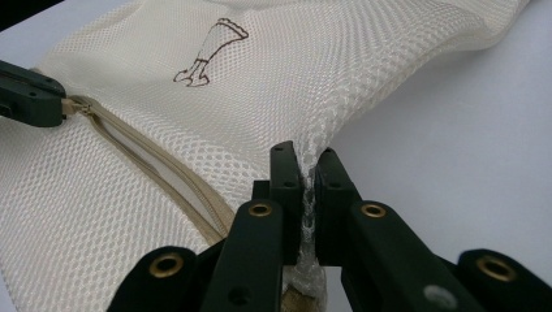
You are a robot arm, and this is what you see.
Q1. What's the distance to the spot at (x=421, y=181) from the camera position? A rough figure will do. Write numbers in words.
A1. Seventeen centimetres

Q2. From this vantage point, how far off is the spot at (x=344, y=217)? A rough figure will do. Write numbers in words.
A2. Eight centimetres

Q3. I'd like to know how much farther the spot at (x=224, y=31) is than the spot at (x=77, y=104) from where the camera is. A rough figure will do. Write numbers in words.
A3. Six centimetres

